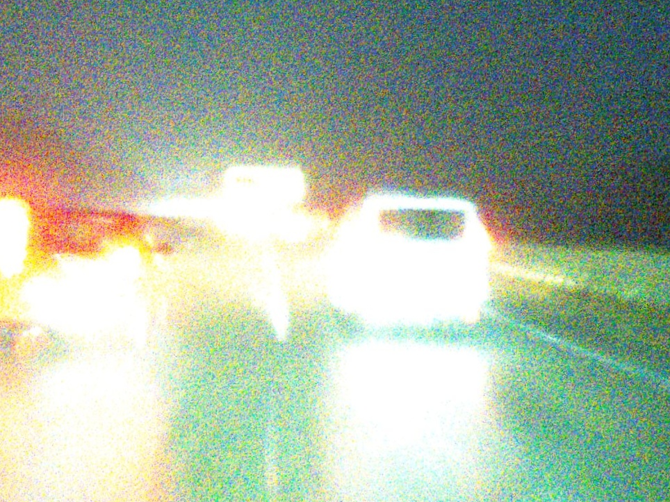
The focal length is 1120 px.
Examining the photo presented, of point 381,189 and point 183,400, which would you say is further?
point 381,189

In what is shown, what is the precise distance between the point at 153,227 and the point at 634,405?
4608 mm

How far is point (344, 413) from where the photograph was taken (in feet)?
29.4

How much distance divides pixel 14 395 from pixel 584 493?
18.1 feet

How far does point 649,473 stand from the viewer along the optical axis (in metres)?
7.21

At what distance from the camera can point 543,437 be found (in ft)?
27.0

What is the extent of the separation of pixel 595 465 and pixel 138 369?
16.0 feet

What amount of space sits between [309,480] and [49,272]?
4.64 metres

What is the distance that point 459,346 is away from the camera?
1368 cm

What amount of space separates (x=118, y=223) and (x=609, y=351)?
20.4ft

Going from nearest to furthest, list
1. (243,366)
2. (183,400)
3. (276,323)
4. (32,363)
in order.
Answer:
(183,400), (32,363), (243,366), (276,323)

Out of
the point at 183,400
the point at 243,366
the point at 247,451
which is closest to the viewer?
the point at 247,451

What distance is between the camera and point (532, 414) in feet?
30.4

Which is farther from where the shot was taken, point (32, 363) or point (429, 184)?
point (429, 184)

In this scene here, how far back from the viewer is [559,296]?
2725 centimetres

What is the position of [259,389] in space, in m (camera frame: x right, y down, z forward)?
(-0.67, 1.17, 9.95)

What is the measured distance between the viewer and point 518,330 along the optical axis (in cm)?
1339

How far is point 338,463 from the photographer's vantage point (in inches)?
283

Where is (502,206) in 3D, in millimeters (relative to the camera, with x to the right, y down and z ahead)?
(1998, -510, 13538)

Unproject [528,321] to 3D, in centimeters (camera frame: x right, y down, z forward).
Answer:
(226, 78, 1338)

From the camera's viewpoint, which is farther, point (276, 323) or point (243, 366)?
point (276, 323)

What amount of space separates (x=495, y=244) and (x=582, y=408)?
407 centimetres

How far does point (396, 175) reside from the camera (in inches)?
520
